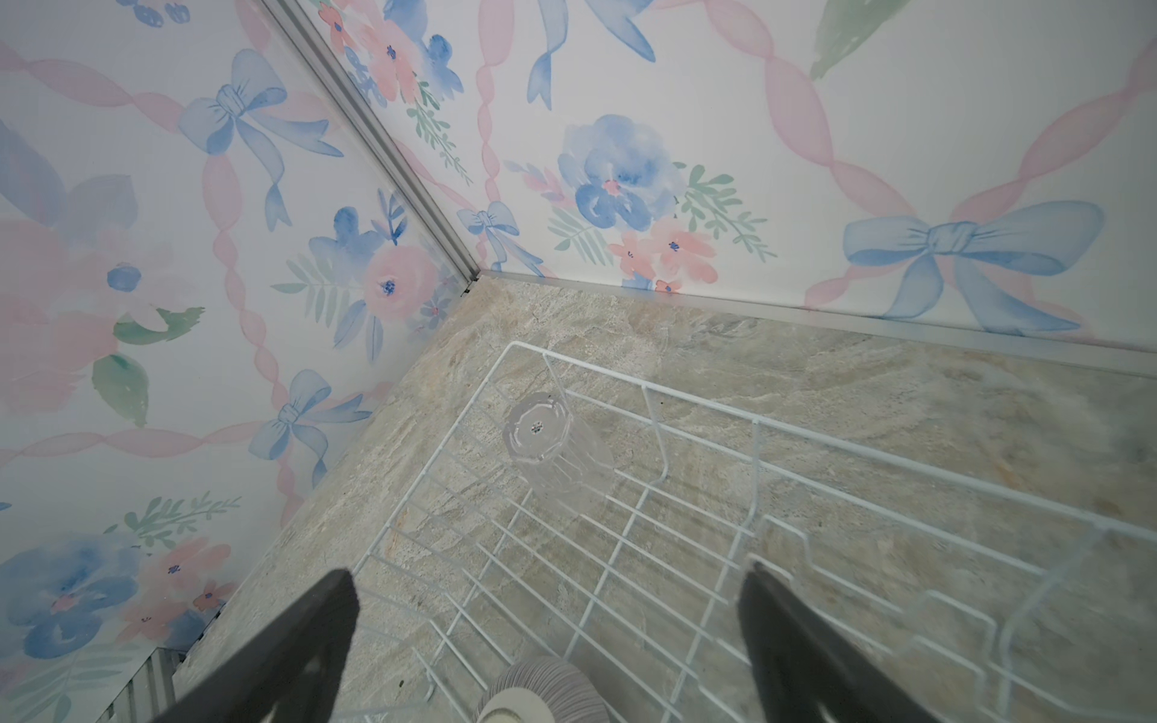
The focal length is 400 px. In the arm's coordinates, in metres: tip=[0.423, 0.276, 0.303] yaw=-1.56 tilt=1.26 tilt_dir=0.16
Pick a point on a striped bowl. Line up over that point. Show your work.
Striped bowl: pixel (541, 688)
Going straight down, the gripper lands at: (713, 711)
Offset right in the image ≈ -0.103 m
Offset up in the image ≈ 0.011 m
Image right, in the arm's axes = (cos(yaw), sin(yaw)) = (cos(-1.56), sin(-1.56)) = (0.011, -1.000)
Image up, in the arm's axes = (-sin(yaw), cos(yaw)) = (1.000, 0.011)
Move = offset right × image right + offset up × image up = -0.103 × (0.011, -1.000) + 0.011 × (1.000, 0.011) = (0.010, 0.103) m
Target = tip + move = (0.423, 0.276) + (0.010, 0.103) = (0.433, 0.379) m
Distance to move = √(0.010² + 0.103²) = 0.103 m
Lined up before the move (within 0.02 m)? 0.103 ≥ 0.02, so no
